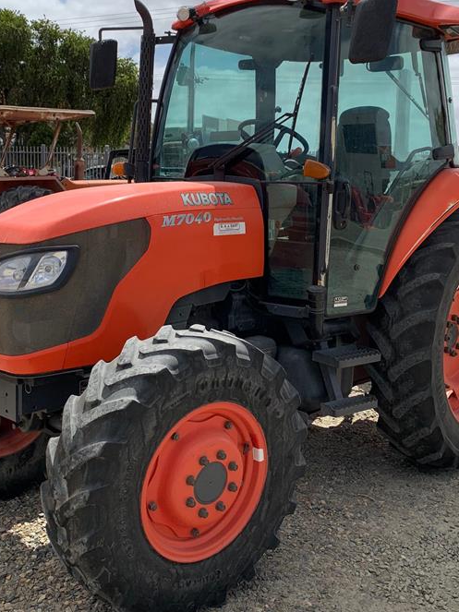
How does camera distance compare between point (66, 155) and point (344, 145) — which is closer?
point (344, 145)

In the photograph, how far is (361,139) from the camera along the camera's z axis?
145 inches

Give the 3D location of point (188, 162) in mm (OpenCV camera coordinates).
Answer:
(-210, -745, 3836)

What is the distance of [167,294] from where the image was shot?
125 inches

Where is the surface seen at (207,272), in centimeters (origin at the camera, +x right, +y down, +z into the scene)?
(-10, -15, 331)

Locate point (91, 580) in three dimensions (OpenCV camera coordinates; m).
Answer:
(-0.45, 0.90, 2.56)

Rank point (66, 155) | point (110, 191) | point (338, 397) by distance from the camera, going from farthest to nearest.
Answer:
point (66, 155), point (338, 397), point (110, 191)

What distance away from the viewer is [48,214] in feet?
9.70

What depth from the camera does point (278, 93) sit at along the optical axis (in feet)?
11.8

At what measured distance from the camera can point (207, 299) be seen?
3.41 metres

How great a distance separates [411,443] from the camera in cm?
399

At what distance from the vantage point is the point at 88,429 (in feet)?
8.29

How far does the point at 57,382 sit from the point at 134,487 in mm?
646

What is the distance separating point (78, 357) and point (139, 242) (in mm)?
518

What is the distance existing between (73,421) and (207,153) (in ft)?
5.60

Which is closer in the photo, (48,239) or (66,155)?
(48,239)

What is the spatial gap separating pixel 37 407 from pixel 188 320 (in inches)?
31.5

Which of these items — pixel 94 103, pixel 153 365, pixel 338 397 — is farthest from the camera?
pixel 94 103

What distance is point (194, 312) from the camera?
350 cm

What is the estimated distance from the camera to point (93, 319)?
2968 mm

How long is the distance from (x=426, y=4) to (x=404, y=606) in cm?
289

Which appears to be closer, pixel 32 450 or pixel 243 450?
pixel 243 450

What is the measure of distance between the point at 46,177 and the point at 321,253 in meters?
6.39
